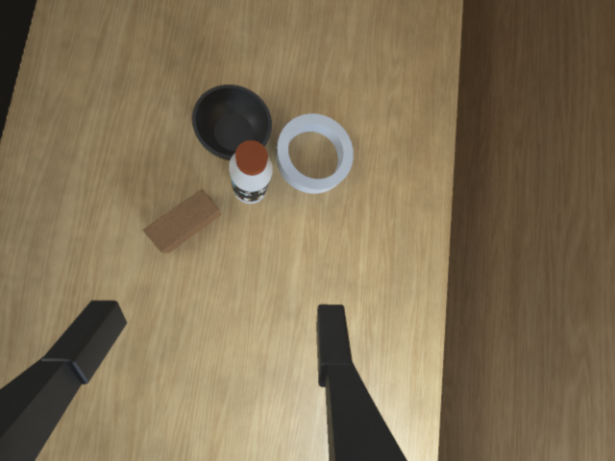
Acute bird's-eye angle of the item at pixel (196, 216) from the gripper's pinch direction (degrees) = 40
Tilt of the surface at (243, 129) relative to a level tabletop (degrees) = 0
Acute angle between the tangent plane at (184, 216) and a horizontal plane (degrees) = 0
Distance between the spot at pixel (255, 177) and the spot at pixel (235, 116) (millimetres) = 148
